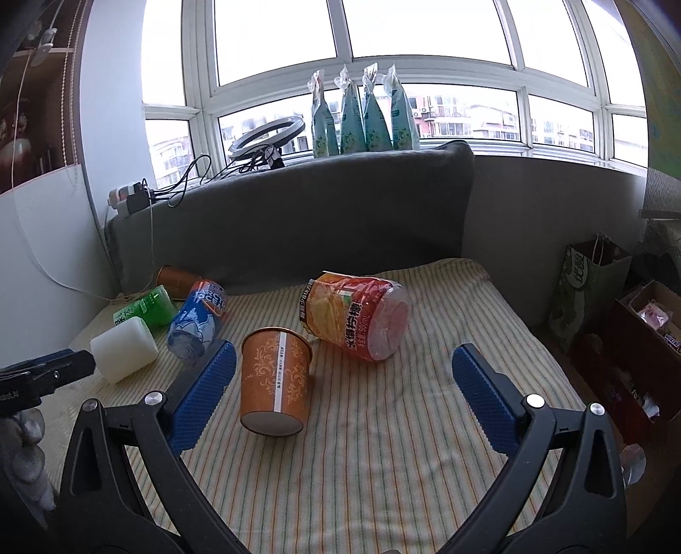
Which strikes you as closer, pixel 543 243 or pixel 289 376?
pixel 289 376

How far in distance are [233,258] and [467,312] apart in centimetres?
40.5

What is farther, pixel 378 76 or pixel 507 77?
pixel 507 77

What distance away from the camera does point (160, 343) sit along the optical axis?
330mm

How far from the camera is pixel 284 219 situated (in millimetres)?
435

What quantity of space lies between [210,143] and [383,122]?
93.5cm

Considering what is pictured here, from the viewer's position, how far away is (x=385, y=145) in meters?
0.547

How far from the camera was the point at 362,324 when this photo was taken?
0.225 metres

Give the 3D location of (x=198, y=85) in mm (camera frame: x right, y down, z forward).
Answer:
(-692, -895, 896)

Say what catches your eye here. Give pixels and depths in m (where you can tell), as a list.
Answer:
- grey cushion [298,230]: 0.443 m
- box [639,341]
- striped cloth [383,447]: 0.171 m
- orange-red bottle [357,315]: 0.229 m
- blue bottle [196,318]: 0.284 m
- orange paper cup [275,379]: 0.189 m

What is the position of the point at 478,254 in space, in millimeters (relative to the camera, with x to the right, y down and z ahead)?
(264, -29, 457)

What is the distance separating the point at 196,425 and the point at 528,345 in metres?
0.299

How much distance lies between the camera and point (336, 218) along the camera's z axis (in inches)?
17.04

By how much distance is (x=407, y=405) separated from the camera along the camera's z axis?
0.674 ft

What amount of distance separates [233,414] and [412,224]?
1.263ft

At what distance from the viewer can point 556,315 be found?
1.582 feet

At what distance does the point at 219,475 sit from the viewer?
0.153m

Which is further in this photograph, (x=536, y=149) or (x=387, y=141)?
(x=536, y=149)
